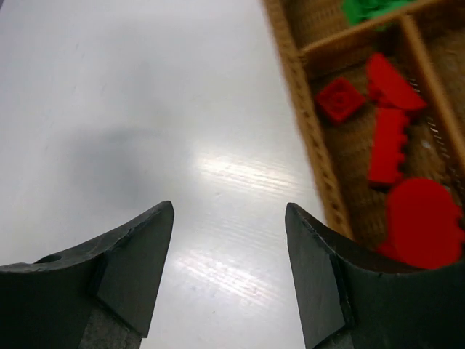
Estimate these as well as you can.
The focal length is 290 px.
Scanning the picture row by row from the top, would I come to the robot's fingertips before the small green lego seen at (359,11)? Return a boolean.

False.

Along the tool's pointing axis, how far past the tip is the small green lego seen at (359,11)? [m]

0.207 m.

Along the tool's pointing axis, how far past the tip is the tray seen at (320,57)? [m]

0.170 m.

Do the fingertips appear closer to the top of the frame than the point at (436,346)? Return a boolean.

True.

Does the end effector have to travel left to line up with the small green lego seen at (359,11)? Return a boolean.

False

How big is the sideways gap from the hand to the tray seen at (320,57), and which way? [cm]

8.1 cm right.

